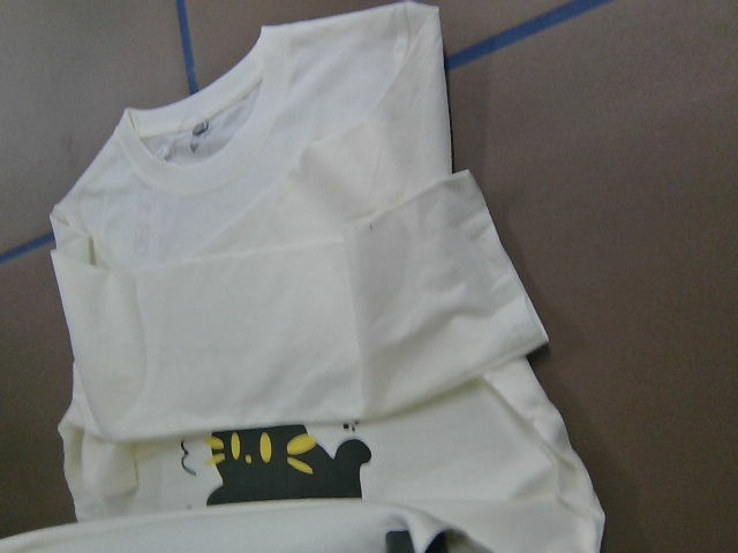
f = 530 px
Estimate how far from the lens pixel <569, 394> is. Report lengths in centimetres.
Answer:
31.3cm
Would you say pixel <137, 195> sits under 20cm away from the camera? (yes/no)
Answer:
no
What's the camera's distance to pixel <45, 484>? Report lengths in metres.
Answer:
0.535m
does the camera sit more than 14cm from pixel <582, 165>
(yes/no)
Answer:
yes
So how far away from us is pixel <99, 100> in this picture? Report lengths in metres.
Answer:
0.530m
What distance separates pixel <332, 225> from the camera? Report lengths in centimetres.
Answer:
39.4cm
